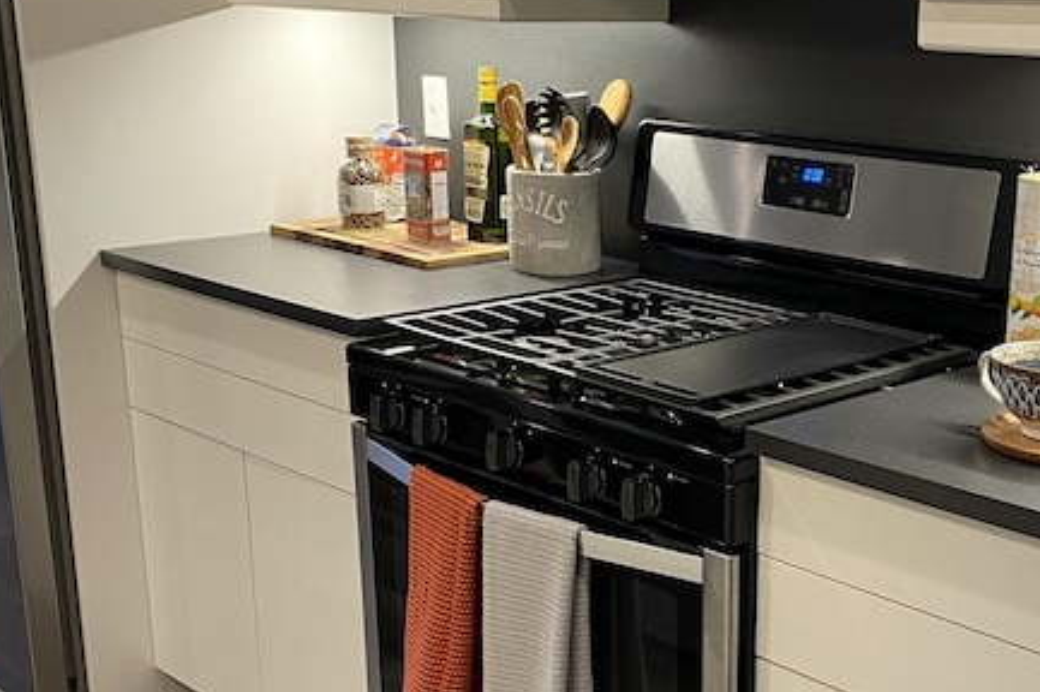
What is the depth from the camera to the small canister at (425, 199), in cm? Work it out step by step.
Edges: (426, 145), (429, 243)
Physical size across the view ≈ 17.4 cm
Size in the image = √((429 - 426)² + (243 - 145)²) = 98 px
Focal length ≈ 1580 px
Depth = focal length · physical size / size in the image = 1580 · 17.4 / 98 = 280.5 cm
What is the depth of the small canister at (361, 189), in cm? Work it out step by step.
Edges: (359, 137), (362, 229)
Physical size across the view ≈ 16.9 cm
Size in the image = √((362 - 359)² + (229 - 137)²) = 92 px
Depth = focal length · physical size / size in the image = 1580 · 16.9 / 92 = 290.2 cm
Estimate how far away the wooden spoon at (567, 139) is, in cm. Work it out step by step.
Edges: (575, 115), (557, 173)
Physical size across the view ≈ 9.7 cm
Size in the image = √((575 - 557)² + (173 - 115)²) = 61 px
Depth = focal length · physical size / size in the image = 1580 · 9.7 / 61 = 251.2 cm
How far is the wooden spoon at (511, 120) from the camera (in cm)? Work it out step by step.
Edges: (507, 82), (518, 168)
Physical size across the view ≈ 14.4 cm
Size in the image = √((518 - 507)² + (168 - 82)²) = 87 px
Depth = focal length · physical size / size in the image = 1580 · 14.4 / 87 = 261.5 cm
